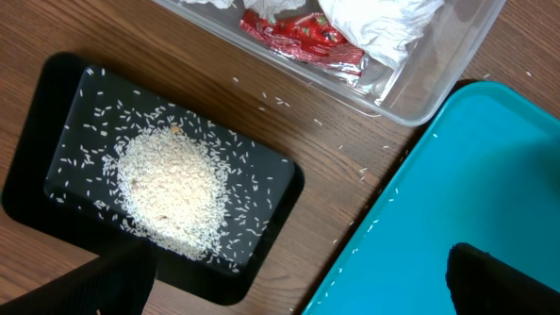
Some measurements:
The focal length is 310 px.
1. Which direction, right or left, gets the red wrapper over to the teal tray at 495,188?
right
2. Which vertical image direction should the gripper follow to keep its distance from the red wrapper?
down
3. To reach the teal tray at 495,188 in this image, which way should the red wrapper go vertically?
down
